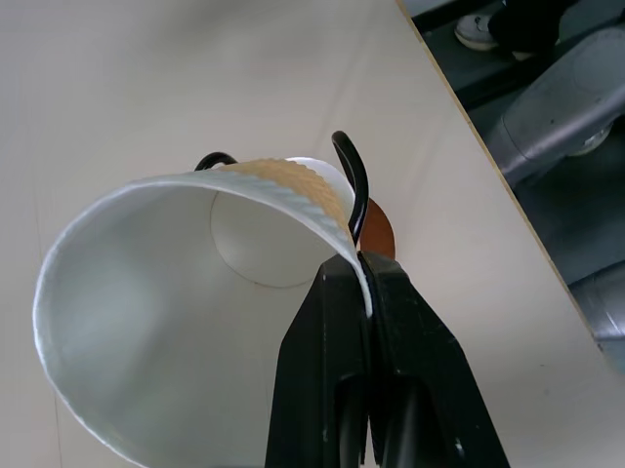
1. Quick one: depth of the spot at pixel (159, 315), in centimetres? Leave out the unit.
11.2
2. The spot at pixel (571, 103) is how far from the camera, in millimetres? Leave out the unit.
404
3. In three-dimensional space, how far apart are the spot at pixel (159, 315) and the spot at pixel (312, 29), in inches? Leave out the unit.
12.5
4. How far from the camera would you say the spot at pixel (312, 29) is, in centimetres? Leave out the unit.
34.6
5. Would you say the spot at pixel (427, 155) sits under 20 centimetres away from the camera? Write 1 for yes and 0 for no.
0
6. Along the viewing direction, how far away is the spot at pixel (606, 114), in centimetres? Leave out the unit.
39.9
